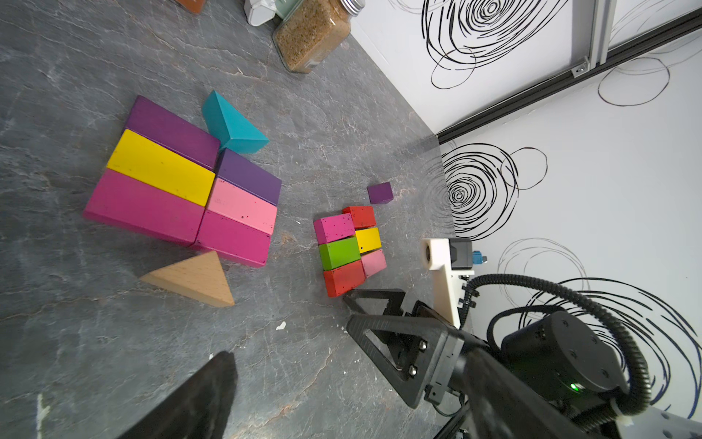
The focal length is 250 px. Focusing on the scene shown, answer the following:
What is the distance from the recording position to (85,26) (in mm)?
173

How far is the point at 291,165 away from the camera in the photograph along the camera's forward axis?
0.966ft

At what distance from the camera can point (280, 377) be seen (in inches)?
8.81

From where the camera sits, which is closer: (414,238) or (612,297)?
(414,238)

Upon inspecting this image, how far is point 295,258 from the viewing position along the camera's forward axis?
26.8cm

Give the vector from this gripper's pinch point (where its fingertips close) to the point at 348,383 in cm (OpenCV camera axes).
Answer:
(0.0, 12.6, 19.1)

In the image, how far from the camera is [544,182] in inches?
27.17

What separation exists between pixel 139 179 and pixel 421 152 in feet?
2.089

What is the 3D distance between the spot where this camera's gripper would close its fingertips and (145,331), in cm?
14.9

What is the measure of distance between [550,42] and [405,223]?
1.933 feet

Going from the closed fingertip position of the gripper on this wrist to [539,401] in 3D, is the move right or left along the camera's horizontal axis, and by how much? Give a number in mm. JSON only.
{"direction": "right", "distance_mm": 52}

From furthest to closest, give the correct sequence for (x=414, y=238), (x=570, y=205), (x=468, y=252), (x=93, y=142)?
1. (x=570, y=205)
2. (x=414, y=238)
3. (x=468, y=252)
4. (x=93, y=142)

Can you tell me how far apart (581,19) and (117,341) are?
94.9 cm

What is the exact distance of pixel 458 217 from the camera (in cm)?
81.8

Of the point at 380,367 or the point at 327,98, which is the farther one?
the point at 327,98

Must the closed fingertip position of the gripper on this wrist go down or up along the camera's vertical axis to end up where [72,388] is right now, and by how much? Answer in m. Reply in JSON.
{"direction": "down", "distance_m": 0.034}

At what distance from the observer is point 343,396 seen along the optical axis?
0.906ft

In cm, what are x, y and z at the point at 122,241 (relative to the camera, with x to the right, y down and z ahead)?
(-14.9, 1.2, 16.2)

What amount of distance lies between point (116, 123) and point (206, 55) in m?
0.113

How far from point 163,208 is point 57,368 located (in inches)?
3.76

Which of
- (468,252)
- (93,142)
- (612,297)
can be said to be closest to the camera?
(93,142)

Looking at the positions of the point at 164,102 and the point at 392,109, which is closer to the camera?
the point at 164,102

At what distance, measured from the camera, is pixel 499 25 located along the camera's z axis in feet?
1.877

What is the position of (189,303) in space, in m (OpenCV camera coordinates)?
(-0.118, 0.057, 0.183)

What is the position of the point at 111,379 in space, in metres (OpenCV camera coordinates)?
(-0.140, 0.087, 0.144)

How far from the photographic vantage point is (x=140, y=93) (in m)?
0.190

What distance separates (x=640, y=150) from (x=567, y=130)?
15.0 centimetres
